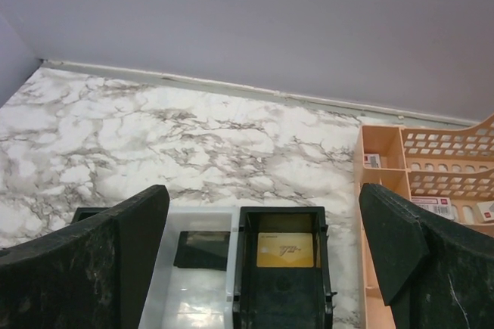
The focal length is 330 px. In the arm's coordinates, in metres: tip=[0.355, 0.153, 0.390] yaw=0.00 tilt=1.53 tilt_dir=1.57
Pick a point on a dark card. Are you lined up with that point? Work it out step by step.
Dark card: pixel (201, 249)
Spot straight below the gripper: (282, 328)
Gap right in the picture ≈ -0.123 m
Gap up in the picture ≈ 0.108 m
Picture right, in the arm's axes = (cos(yaw), sin(yaw)) = (cos(0.00), sin(0.00)) = (1.000, 0.000)
Picture up, in the arm's axes = (-sin(yaw), cos(yaw)) = (0.000, 1.000)
Move = gap right * picture right + gap up * picture up = -0.123 * (1.000, 0.000) + 0.108 * (0.000, 1.000) = (-0.123, 0.108) m
New position = tip + move = (0.355, 0.153) + (-0.123, 0.108) = (0.232, 0.261) m
Distance to move = sqrt((-0.123)^2 + 0.108^2) = 0.164 m
Lined up (within 0.02 m)? 0.164 >= 0.02, so no
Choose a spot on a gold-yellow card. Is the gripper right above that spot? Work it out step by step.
Gold-yellow card: pixel (285, 249)
Spot straight below the gripper: (282, 328)
Gap right in the picture ≈ 0.006 m
Gap up in the picture ≈ 0.107 m
Picture right, in the arm's axes = (cos(yaw), sin(yaw)) = (cos(0.00), sin(0.00)) = (1.000, 0.000)
Picture up, in the arm's axes = (-sin(yaw), cos(yaw)) = (0.000, 1.000)
Move = gap right * picture right + gap up * picture up = 0.006 * (1.000, 0.000) + 0.107 * (0.000, 1.000) = (0.006, 0.107) m
New position = tip + move = (0.355, 0.153) + (0.006, 0.107) = (0.361, 0.260) m
Distance to move = sqrt(0.006^2 + 0.107^2) = 0.107 m
Lined up (within 0.02 m)? 0.107 >= 0.02, so no
